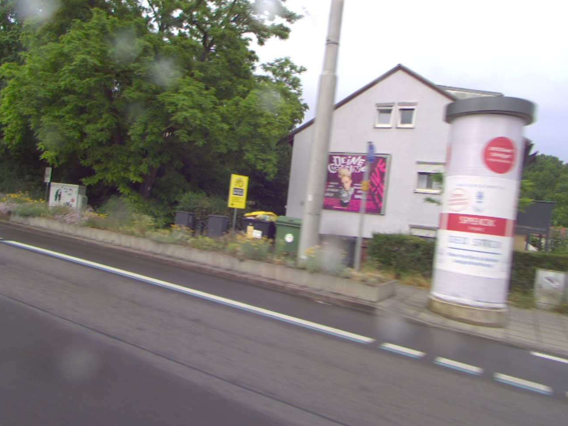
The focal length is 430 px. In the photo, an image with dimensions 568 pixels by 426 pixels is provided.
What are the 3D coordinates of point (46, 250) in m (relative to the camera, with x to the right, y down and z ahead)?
(-5.90, 0.90, 10.37)

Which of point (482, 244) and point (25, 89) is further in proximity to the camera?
point (25, 89)

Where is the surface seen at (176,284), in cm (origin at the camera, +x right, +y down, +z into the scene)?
(-213, 136, 846)

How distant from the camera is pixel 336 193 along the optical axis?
2091 centimetres

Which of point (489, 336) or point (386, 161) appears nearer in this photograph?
point (489, 336)

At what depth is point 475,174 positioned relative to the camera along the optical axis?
28.6ft

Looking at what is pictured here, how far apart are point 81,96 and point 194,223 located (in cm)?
688

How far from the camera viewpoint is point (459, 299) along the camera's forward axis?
8.71 m

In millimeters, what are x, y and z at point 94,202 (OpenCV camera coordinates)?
(-10217, -526, 22644)

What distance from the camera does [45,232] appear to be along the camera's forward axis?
44.2 ft

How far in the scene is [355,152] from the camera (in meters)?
20.7

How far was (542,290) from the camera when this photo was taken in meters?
11.5

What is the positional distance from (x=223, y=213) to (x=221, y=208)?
256 millimetres

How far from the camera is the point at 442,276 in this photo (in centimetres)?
903

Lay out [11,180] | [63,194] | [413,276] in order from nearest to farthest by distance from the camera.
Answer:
[413,276]
[63,194]
[11,180]

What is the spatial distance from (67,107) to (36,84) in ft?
5.56

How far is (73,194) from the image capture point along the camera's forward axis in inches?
828

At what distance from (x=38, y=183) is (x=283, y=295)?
1892 centimetres

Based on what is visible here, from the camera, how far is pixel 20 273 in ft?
23.7

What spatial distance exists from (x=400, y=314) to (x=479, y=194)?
2705mm

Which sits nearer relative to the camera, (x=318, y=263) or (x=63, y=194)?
(x=318, y=263)

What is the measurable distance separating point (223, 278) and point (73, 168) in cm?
1517

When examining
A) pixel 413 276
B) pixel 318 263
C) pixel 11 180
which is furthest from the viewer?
pixel 11 180
